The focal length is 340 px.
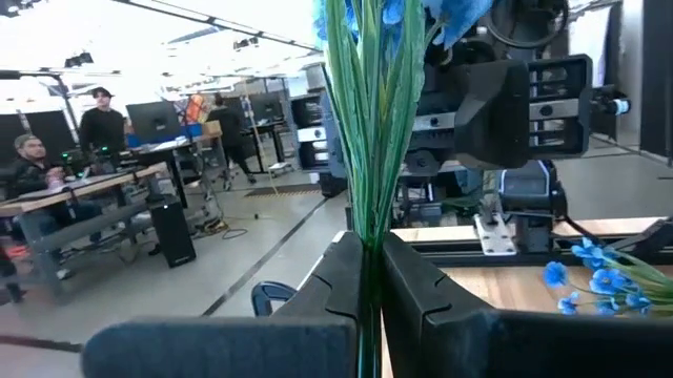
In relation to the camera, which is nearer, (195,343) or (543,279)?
(195,343)

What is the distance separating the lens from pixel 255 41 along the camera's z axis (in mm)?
4715

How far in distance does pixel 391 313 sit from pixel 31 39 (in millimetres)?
4752

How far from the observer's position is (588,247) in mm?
516

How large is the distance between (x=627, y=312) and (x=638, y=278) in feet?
0.253

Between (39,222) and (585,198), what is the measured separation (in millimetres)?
4609

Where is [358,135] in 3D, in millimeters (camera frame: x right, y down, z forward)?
(6, -16, 100)

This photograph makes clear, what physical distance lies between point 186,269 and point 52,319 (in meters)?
0.989

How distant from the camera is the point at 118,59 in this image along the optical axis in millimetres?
4020

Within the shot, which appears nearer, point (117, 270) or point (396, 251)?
point (396, 251)

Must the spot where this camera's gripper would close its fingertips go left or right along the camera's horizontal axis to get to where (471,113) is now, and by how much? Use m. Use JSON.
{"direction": "right", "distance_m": 0.054}

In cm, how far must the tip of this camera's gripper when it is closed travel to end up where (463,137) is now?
8.4

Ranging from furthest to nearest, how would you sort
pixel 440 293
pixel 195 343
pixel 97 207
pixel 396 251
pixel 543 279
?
1. pixel 97 207
2. pixel 543 279
3. pixel 396 251
4. pixel 440 293
5. pixel 195 343

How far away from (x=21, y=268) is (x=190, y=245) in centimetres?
138.8

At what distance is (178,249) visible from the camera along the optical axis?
3.232 m

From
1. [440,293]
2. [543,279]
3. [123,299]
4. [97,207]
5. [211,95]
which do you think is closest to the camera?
[440,293]

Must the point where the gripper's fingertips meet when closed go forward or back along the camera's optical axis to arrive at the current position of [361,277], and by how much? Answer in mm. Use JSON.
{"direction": "back", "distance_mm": 35}

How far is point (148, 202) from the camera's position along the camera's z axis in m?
3.297

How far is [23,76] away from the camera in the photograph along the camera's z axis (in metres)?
3.563

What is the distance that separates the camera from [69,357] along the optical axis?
207.4cm

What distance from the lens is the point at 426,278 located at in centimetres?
7.3

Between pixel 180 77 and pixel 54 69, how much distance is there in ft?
4.312

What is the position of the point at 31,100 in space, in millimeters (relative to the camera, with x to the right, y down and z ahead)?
(-3328, -994, 3649)

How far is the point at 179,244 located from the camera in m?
3.233

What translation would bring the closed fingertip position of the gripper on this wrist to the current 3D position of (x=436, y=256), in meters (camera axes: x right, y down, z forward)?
(0.166, 0.097, 0.503)

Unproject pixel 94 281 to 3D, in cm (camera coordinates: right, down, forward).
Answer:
(-226.4, 83.3, 312.1)

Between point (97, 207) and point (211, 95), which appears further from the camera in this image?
point (211, 95)
